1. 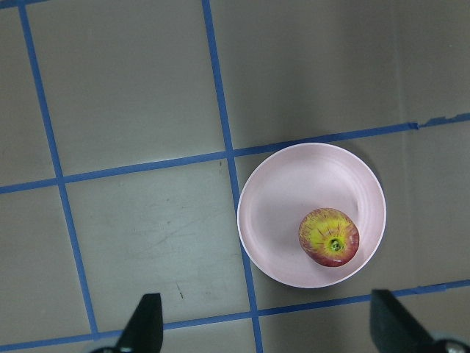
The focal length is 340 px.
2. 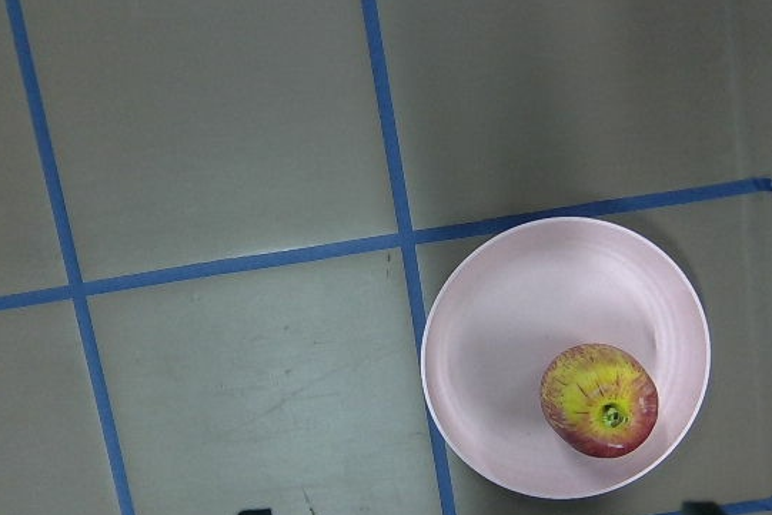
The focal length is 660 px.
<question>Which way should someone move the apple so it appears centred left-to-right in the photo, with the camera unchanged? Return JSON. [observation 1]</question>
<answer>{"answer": "left"}</answer>
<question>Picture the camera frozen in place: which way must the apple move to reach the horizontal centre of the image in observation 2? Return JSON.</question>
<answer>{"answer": "left"}</answer>
